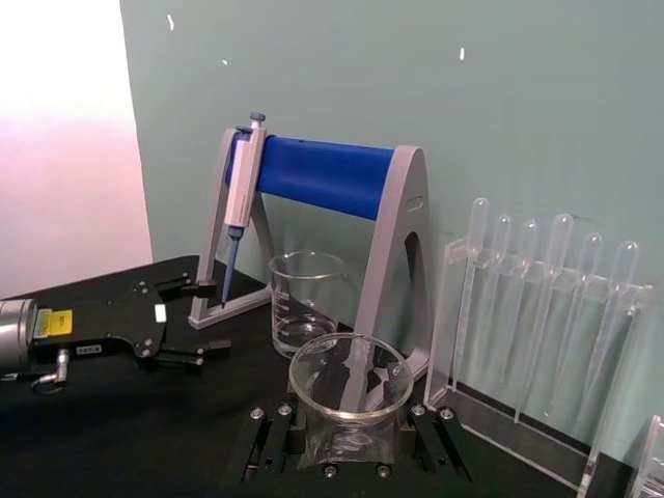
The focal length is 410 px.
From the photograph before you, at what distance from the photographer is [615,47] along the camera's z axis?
318mm

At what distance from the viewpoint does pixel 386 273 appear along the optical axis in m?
0.379

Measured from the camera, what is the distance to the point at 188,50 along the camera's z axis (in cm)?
75.2

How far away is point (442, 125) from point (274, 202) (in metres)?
0.322

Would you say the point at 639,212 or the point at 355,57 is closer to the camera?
the point at 639,212

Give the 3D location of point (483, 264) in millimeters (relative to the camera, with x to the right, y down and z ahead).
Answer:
(140, 13, 370)

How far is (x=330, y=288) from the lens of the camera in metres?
0.495

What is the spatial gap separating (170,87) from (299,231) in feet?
1.455

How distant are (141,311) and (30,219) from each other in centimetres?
74.6

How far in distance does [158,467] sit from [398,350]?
0.316 m

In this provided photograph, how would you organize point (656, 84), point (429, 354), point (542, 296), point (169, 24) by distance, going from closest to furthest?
point (656, 84)
point (542, 296)
point (429, 354)
point (169, 24)

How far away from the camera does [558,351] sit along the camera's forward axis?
1.307 feet

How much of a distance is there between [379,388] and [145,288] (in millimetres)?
279

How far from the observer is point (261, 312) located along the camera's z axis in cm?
63.2

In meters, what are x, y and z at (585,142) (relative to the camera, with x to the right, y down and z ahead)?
(0.219, -0.091, 0.345)

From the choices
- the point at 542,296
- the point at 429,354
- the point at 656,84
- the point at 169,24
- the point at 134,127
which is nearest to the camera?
the point at 656,84

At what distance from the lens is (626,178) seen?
0.331m

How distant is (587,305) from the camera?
1.226ft

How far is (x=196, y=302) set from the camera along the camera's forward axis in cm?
57.8

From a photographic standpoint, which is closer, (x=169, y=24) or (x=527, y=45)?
(x=527, y=45)

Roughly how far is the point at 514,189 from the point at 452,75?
5.19 inches

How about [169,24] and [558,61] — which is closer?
[558,61]

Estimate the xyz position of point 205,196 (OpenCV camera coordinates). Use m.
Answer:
(-0.250, -0.107, 0.826)
